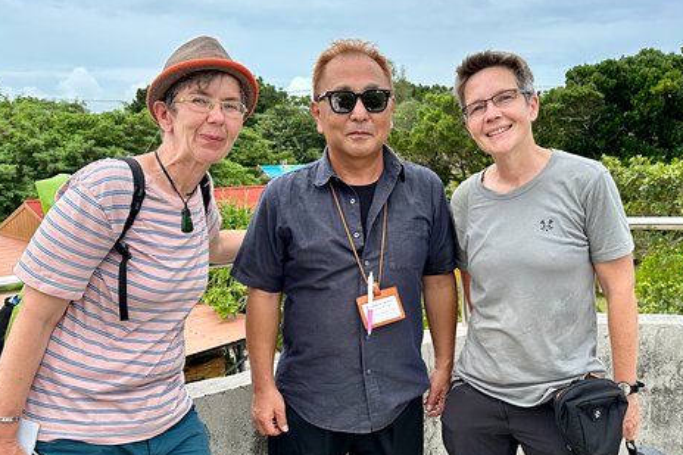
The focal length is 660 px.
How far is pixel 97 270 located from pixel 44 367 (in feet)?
0.84

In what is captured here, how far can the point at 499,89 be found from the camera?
193 centimetres

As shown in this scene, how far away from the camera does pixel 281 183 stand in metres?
1.99

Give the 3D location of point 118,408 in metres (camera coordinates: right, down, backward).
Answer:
(-0.52, 0.43, -1.59)

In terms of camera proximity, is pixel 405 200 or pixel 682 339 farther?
pixel 682 339

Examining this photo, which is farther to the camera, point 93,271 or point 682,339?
point 682,339

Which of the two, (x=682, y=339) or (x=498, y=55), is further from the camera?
(x=682, y=339)

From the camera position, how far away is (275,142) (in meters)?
44.1

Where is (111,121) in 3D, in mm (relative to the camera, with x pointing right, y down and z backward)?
(-10202, -4699, -30564)

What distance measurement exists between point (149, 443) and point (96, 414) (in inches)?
6.4

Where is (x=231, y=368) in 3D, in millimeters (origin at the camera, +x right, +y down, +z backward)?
(-430, 559, -2642)

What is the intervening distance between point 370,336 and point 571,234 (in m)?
0.65

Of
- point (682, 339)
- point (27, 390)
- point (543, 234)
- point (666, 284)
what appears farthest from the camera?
point (666, 284)

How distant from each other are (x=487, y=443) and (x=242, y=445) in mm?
826

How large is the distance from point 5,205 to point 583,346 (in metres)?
28.6

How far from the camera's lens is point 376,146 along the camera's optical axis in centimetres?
193

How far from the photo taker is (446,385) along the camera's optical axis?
86.0 inches

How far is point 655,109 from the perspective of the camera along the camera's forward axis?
22.3 m

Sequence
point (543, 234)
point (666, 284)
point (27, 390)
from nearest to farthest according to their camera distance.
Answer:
point (27, 390)
point (543, 234)
point (666, 284)

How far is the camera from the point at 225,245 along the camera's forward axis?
203cm

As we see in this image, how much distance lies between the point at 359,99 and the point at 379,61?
0.54ft

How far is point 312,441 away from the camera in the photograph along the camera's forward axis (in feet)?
6.36

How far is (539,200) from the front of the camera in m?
1.89
